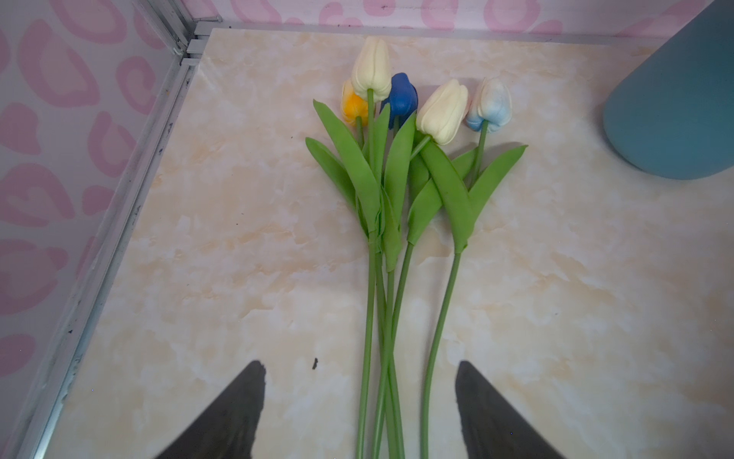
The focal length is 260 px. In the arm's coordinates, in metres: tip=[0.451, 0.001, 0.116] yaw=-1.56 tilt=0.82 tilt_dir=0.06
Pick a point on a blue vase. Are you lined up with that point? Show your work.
Blue vase: at (643, 118)
Going straight down, the gripper lands at: (362, 354)
Offset right in the image ≈ 0.223 m
Offset up in the image ≈ 0.157 m
Image right, in the arm's axes = (cos(yaw), sin(yaw)) = (cos(-1.56), sin(-1.56)) = (0.011, -1.000)
Image up, in the arm's axes = (-sin(yaw), cos(yaw)) = (1.000, 0.011)
Move = offset right × image right + offset up × image up = 0.223 × (0.011, -1.000) + 0.157 × (1.000, 0.011) = (0.159, -0.221) m
New position = tip + move = (0.451, 0.001) + (0.159, -0.221) = (0.610, -0.220) m
Distance to move = √(0.159² + (-0.221)²) = 0.272 m
Lined up (within 0.02 m)? 0.272 ≥ 0.02, so no
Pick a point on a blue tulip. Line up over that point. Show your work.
Blue tulip: at (401, 99)
Going straight down, the gripper lands at: (362, 354)
Offset right in the image ≈ 0.038 m
Offset up in the image ≈ 0.186 m
Image right, in the arm's axes = (cos(yaw), sin(yaw)) = (cos(-1.56), sin(-1.56)) = (0.011, -1.000)
Image up, in the arm's axes = (-sin(yaw), cos(yaw)) = (1.000, 0.011)
Move = offset right × image right + offset up × image up = 0.038 × (0.011, -1.000) + 0.186 × (1.000, 0.011) = (0.186, -0.036) m
New position = tip + move = (0.451, 0.001) + (0.186, -0.036) = (0.637, -0.035) m
Distance to move = √(0.186² + (-0.036)²) = 0.189 m
Already lined up (within 0.02 m)? 0.189 ≥ 0.02, so no
